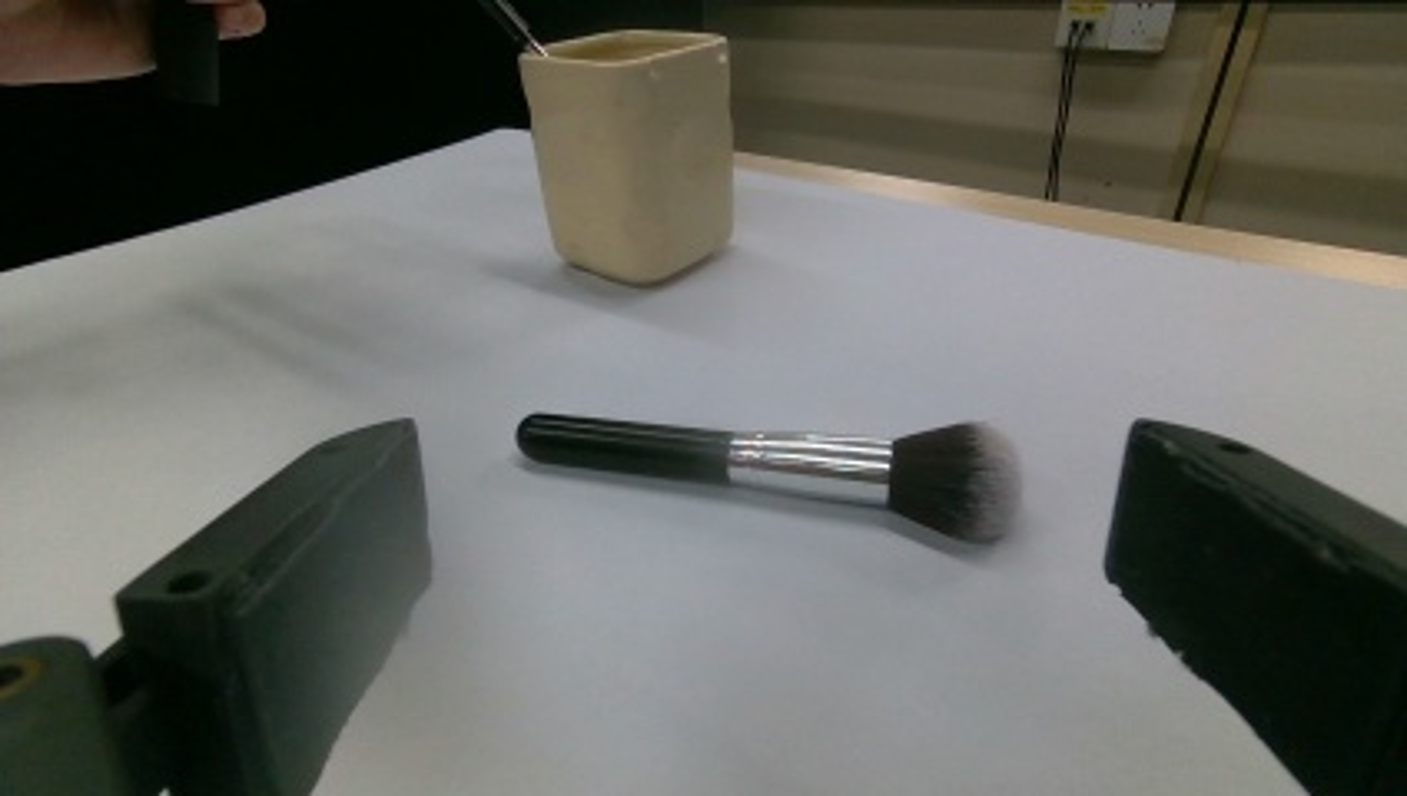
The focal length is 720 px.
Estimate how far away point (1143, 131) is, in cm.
124.8
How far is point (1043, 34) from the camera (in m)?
1.259
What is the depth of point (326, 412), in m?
0.293
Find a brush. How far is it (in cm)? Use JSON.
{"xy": [940, 472], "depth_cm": 20.9}
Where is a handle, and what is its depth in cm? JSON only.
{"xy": [665, 452], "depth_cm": 23.9}
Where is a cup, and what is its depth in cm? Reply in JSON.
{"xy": [628, 87], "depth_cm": 31.1}
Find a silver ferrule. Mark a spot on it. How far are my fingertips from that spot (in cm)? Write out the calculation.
Where the fingertips would meet: at (759, 438), depth ≈ 11.2 cm
Silver ferrule: at (817, 465), depth ≈ 22.5 cm
Forward = object depth − fingertip depth = 22.5 − 11.2 = 11.3 cm
Right of the fingertips ≈ 2.7 cm
Down from the fingertips ≈ 1.5 cm
Distance = √(forward² + right² + down²) = √(11.3² + 2.7² + 1.5²) = 11.7 cm
